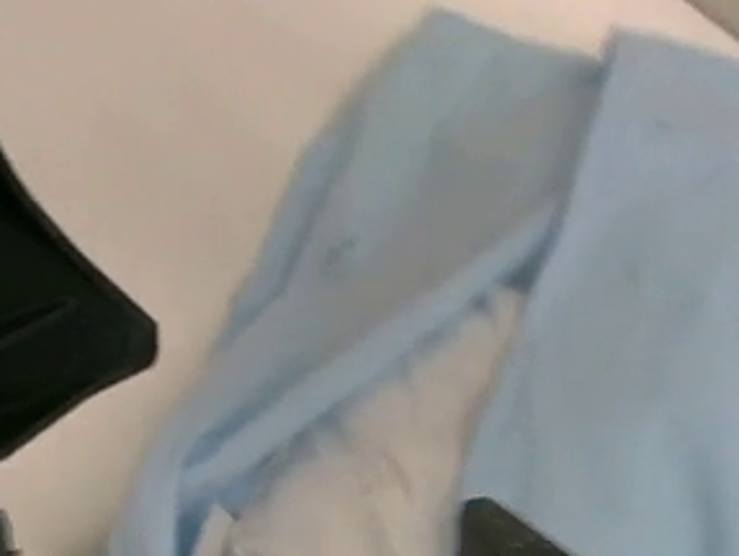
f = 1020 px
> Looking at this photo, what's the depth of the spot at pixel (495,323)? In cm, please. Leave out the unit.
36.5
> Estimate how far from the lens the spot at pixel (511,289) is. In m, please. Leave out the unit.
0.373
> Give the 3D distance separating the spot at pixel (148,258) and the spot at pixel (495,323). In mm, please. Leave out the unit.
240
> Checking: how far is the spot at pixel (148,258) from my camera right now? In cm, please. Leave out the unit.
54.0
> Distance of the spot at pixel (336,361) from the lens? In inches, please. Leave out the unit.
14.5
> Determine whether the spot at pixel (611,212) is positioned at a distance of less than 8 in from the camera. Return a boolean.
false
